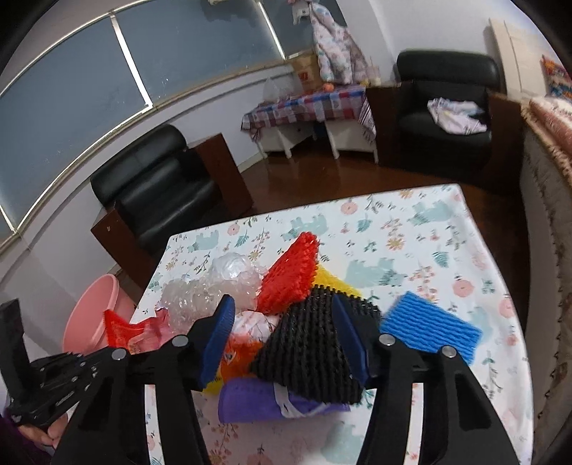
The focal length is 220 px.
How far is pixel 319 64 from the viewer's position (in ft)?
4.10

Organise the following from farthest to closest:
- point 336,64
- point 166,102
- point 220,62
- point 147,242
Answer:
point 220,62, point 166,102, point 336,64, point 147,242

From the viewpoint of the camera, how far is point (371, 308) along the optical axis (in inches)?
6.66

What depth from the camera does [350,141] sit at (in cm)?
141.2

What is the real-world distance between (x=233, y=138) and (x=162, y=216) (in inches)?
48.69

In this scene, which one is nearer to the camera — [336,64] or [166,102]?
[336,64]

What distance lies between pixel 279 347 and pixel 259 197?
1451mm

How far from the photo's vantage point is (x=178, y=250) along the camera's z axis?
1.244 feet

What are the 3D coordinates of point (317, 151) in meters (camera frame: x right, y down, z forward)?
(0.297, -0.820, 1.847)

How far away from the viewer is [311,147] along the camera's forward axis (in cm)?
197.9

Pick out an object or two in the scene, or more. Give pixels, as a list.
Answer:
- red foam mesh sleeve (290, 272)
- blue foam mesh sleeve (429, 327)
- black foam mesh fruit sleeve (307, 343)

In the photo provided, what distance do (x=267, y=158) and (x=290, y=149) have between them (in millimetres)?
303

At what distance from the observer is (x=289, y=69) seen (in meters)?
1.96

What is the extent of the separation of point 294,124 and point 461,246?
6.606ft

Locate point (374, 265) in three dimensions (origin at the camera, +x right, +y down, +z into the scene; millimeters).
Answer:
(98, 24, 226)

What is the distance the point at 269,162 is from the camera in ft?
6.72

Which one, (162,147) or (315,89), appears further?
(315,89)

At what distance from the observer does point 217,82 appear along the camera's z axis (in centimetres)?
154.4
